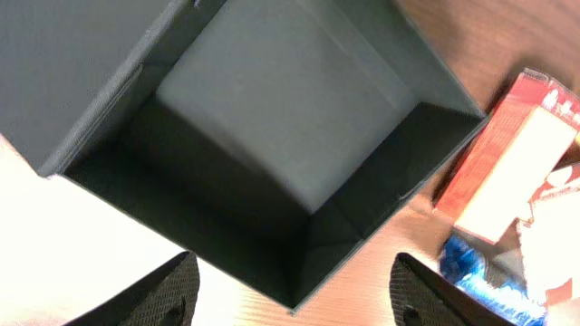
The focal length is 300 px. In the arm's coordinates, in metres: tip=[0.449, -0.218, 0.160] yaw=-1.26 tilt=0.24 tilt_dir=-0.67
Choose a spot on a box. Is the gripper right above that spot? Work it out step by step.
Box: pixel (258, 119)
Going straight down, the gripper lands at: (251, 140)
Offset right in the image: about 0.007 m
Offset up in the image: about 0.019 m
Image right, in the arm's axes = (cos(yaw), sin(yaw)) = (cos(-1.26), sin(-1.26)) = (0.306, -0.952)
Image up, in the arm's axes = (-sin(yaw), cos(yaw)) = (0.952, 0.306)
Move = offset right * image right + offset up * image up = 0.007 * (0.306, -0.952) + 0.019 * (0.952, 0.306) = (0.020, -0.001) m
Target = tip + move = (0.449, -0.218) + (0.020, -0.001) = (0.469, -0.219) m
Length of the move = sqrt(0.020^2 + (-0.001)^2) = 0.02002 m
Lined up (within 0.02 m)? 0.02002 >= 0.02, so no
